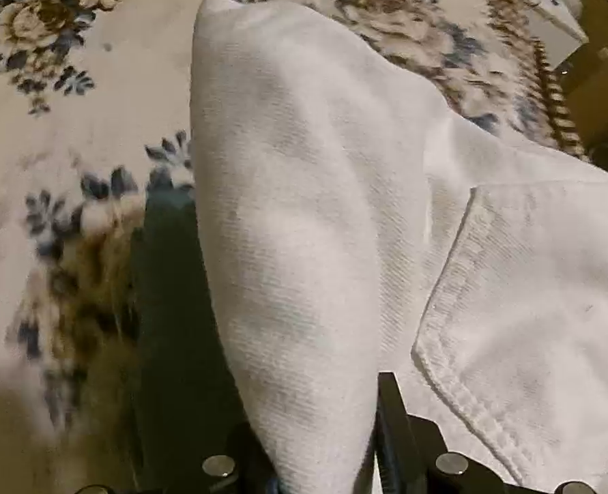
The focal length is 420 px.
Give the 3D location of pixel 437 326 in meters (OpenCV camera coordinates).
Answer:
(0.054, 0.032, 0.162)

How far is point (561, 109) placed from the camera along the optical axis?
23.55 inches

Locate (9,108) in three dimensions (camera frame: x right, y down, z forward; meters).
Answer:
(-0.267, -0.127, 0.293)

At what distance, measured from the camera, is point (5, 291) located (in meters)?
0.242

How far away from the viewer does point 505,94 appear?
57.0 cm

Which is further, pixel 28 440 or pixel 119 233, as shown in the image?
pixel 119 233

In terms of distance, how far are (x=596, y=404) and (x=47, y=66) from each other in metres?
0.504

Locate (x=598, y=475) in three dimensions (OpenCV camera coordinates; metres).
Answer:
(0.150, 0.116, 0.150)

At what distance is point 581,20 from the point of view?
118.9 centimetres

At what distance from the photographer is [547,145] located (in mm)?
547

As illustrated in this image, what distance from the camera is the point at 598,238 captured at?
0.206 metres

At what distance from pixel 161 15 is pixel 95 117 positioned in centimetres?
16.9

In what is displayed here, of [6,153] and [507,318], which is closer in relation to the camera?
[507,318]

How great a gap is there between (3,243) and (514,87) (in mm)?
712

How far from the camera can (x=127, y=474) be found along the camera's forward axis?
228mm

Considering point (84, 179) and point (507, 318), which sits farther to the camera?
point (84, 179)

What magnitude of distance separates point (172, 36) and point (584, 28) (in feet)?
5.166

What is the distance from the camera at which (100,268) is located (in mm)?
276

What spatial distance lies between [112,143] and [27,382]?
19.9 cm

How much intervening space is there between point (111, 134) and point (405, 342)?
0.294 meters

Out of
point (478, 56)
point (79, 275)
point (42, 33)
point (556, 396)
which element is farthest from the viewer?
point (478, 56)

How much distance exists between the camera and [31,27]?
0.332 metres

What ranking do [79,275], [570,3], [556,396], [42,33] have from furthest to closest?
1. [570,3]
2. [42,33]
3. [79,275]
4. [556,396]
